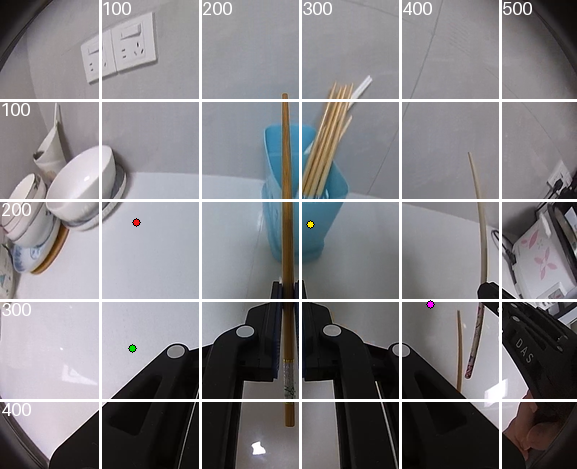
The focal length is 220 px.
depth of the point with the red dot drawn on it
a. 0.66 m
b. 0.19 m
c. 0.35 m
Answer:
c
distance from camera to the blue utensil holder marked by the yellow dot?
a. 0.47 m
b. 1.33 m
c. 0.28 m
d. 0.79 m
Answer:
c
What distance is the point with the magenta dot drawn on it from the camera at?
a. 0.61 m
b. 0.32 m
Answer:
b
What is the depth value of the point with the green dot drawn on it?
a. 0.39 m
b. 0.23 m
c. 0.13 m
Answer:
b
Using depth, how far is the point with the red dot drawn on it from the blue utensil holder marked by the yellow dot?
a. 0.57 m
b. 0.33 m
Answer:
b
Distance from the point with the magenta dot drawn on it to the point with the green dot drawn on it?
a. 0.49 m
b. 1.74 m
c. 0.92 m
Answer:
a
